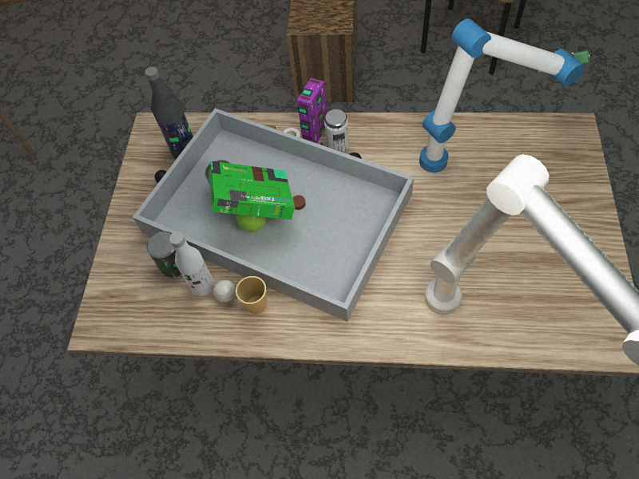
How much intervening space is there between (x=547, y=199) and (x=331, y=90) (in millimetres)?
2164

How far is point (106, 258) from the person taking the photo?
1.50 meters

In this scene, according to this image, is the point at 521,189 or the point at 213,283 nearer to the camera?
the point at 521,189

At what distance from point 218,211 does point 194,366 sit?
1134 millimetres

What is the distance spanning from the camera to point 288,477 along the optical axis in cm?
207.1

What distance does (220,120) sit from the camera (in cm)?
165.4

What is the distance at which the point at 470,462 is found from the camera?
2.06 meters

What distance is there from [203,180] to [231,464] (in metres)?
1.10

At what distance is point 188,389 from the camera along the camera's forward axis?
225.8 centimetres

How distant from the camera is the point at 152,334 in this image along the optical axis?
1384 mm

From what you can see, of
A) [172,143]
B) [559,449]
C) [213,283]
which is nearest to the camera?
[213,283]

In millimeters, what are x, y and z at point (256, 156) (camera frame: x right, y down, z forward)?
(-177, -235, 1633)

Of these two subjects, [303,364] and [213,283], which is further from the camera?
[303,364]

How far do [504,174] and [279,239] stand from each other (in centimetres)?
72.8

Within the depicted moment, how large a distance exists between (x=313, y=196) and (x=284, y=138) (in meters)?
0.18

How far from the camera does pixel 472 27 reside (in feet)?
4.04

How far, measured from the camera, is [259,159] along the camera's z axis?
5.337 feet

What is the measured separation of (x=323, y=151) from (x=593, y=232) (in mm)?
710

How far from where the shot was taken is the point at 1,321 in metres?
2.46

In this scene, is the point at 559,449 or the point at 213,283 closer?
the point at 213,283

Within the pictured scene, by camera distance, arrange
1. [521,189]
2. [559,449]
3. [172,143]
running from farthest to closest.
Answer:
1. [559,449]
2. [172,143]
3. [521,189]

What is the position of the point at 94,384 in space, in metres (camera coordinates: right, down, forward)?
(-0.890, 0.574, 2.296)

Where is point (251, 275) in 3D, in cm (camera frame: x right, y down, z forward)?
(-16.6, 8.6, 140.9)
